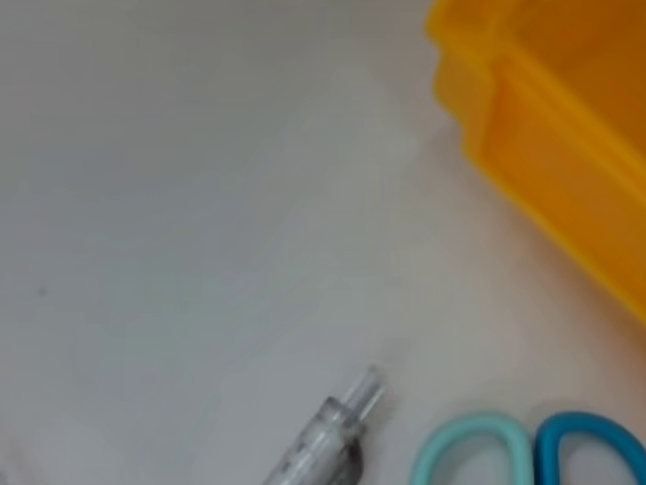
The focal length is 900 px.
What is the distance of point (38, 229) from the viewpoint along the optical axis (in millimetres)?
211

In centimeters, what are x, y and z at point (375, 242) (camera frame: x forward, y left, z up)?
(21.1, -1.2, 0.0)

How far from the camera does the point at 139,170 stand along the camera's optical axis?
216 millimetres

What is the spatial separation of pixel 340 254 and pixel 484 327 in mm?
37

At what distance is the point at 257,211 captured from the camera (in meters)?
0.21

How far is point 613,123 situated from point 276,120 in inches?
3.20

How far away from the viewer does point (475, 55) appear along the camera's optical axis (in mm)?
156

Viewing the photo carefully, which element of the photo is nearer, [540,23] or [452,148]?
[540,23]

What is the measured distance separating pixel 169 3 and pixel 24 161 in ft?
0.18

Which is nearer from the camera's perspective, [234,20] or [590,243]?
[590,243]

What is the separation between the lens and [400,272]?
209 millimetres

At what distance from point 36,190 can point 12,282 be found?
0.075 ft

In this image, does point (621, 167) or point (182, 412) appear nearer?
point (621, 167)

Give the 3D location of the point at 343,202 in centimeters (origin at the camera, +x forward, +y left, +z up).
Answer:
(21.4, -0.5, 1.0)

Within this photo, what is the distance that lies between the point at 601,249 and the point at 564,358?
0.04m

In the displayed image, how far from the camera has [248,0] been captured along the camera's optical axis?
230 mm

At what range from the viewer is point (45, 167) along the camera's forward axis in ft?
0.71

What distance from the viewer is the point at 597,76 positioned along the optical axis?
0.728ft

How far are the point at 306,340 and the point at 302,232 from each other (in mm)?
26

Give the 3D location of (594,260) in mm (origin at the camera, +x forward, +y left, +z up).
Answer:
(182, -55, -4)

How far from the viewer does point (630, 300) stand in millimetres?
182
